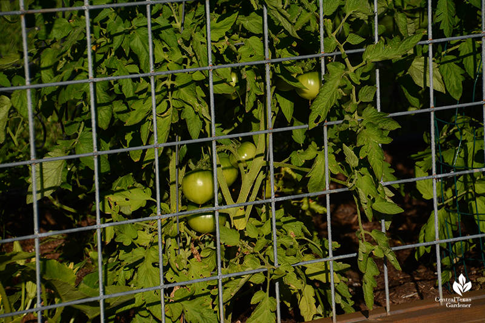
The length of the green tomato at (x=204, y=220) is about 6.8 cm.
The overall length of the serrated leaf at (x=327, y=94) works out to 12.0 cm.
Between the serrated leaf at (x=327, y=94) and the green tomato at (x=204, y=220), the distance is 32.0 cm.
The range from the camera to the green tomato at (x=204, y=220) is 120.5 cm.
